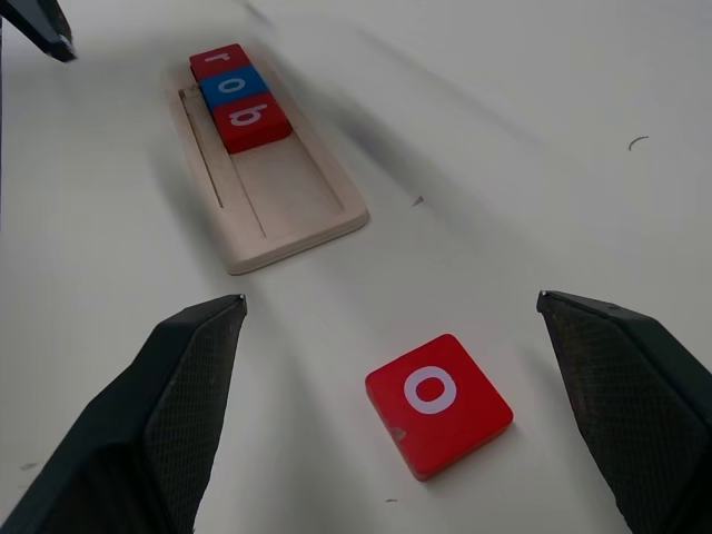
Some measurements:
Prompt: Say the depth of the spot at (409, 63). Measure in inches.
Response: 9.7 inches

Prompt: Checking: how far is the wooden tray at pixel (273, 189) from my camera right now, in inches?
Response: 7.2 inches

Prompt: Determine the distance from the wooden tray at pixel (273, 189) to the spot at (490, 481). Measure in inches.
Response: 5.2 inches

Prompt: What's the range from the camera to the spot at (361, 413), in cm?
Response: 13.0 centimetres

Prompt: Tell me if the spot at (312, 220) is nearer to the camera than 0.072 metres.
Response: nope

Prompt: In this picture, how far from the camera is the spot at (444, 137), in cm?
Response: 21.0 centimetres

